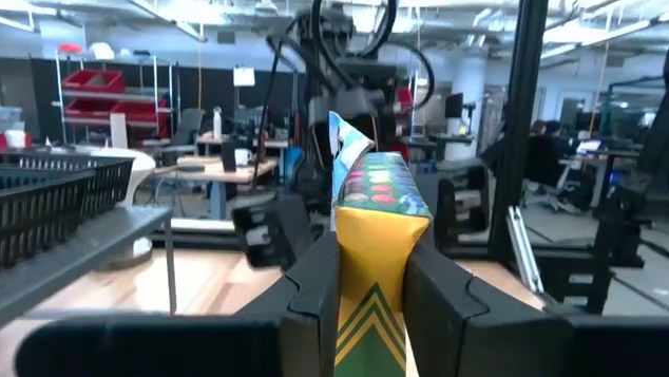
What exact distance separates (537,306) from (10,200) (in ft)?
1.926

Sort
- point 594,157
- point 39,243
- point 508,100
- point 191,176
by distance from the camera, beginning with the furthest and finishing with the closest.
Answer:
point 594,157 → point 191,176 → point 508,100 → point 39,243

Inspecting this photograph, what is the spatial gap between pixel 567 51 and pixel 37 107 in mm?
6060

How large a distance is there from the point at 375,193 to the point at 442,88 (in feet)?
14.975

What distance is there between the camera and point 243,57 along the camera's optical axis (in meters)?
4.185

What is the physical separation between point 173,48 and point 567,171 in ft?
16.415

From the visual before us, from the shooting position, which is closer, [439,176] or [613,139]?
[439,176]

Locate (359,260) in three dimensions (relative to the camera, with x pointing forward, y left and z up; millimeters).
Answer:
(91, -7, -19)

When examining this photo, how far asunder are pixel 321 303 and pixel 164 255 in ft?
2.037

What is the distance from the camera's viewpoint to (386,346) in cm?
9.3

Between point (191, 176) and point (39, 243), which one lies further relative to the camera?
point (191, 176)

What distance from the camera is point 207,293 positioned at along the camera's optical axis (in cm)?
47.8

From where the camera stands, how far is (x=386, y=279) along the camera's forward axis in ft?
0.296

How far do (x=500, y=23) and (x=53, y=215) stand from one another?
16.162 feet

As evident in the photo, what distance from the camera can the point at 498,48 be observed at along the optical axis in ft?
13.820

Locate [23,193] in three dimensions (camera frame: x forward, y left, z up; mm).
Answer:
(228, 208, -4)

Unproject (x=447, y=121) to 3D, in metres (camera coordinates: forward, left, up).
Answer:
(3.898, -1.298, 0.760)

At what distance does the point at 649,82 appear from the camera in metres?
4.093

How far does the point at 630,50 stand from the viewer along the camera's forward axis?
4.123m

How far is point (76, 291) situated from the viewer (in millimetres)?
462

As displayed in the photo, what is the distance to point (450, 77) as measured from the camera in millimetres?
4273

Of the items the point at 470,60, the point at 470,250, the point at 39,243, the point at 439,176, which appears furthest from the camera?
the point at 470,60

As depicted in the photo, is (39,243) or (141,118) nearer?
(39,243)
